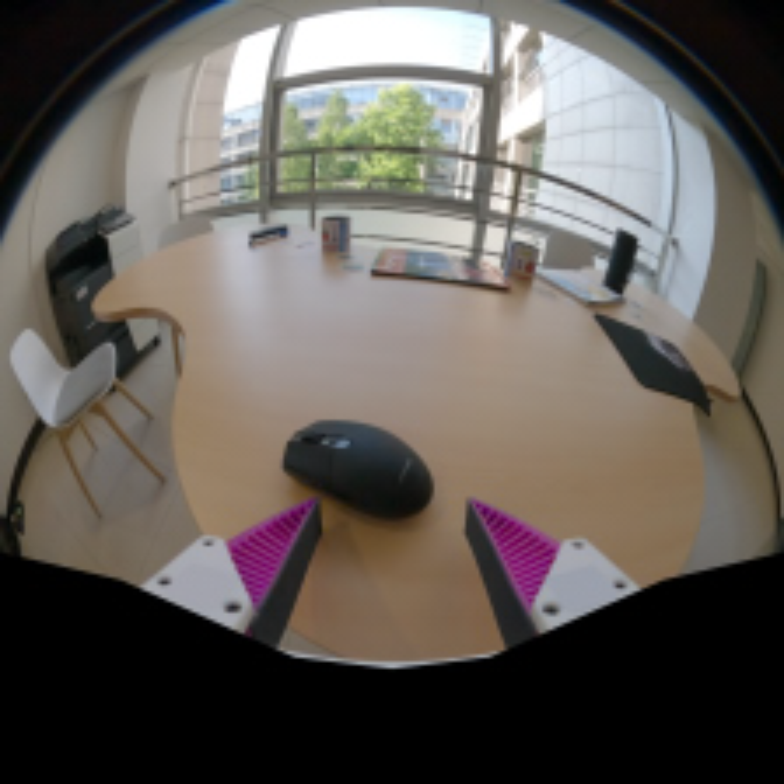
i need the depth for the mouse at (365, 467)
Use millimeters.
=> 192 millimeters, roughly.
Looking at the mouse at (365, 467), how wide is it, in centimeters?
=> 5.6 centimeters, roughly.
